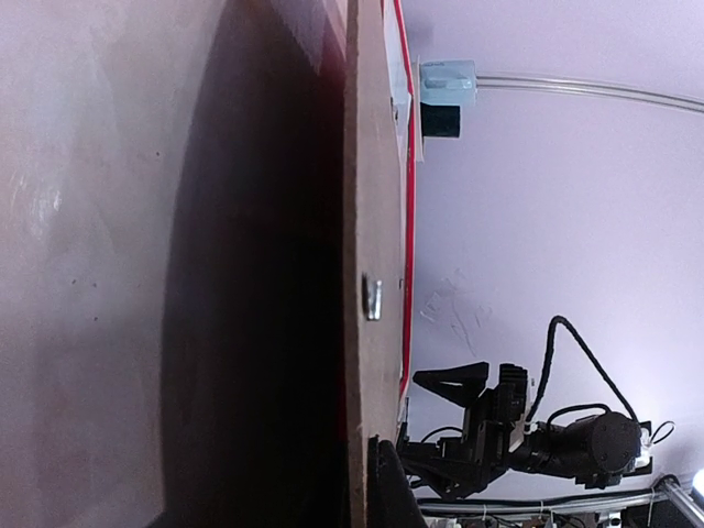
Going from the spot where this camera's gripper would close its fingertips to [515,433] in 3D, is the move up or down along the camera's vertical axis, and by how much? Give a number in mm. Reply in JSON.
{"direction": "down", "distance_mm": 107}

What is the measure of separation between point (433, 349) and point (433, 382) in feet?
1.514

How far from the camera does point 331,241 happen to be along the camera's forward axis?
7.51 inches

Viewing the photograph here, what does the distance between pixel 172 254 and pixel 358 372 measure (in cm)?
4.4

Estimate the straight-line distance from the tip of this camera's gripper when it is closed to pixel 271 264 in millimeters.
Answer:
64

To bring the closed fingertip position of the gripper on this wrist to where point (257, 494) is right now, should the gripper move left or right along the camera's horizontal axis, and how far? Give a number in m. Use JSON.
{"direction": "left", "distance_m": 0.032}

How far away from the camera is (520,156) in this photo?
31.76 inches

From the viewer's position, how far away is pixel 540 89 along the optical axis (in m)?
0.794

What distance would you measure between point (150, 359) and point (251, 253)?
4.8 cm

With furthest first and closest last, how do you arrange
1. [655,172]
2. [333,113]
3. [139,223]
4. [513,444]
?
[655,172]
[513,444]
[333,113]
[139,223]

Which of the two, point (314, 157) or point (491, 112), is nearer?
point (314, 157)

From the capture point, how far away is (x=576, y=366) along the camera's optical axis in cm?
76.2

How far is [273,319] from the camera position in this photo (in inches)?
4.87

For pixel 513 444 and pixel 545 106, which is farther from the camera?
pixel 545 106

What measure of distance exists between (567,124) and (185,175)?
3.096 ft

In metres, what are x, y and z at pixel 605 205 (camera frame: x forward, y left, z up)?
(0.758, -0.581, 0.136)

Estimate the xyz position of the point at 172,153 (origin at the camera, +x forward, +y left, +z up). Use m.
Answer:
(0.071, 0.036, 0.022)

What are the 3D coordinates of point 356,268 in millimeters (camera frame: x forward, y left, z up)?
(74, -1, -1)

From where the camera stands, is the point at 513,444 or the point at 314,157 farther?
the point at 513,444

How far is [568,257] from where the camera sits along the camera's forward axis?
2.546 ft

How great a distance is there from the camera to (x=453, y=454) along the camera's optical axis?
1.082 ft

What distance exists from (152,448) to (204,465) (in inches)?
0.83

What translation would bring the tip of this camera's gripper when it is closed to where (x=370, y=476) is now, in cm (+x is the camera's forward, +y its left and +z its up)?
(-2.1, -0.2, 0.7)

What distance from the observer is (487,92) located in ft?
2.715

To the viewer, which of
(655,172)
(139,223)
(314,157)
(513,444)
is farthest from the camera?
(655,172)

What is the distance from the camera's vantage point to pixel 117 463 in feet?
0.177

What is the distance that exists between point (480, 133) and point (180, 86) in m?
0.867
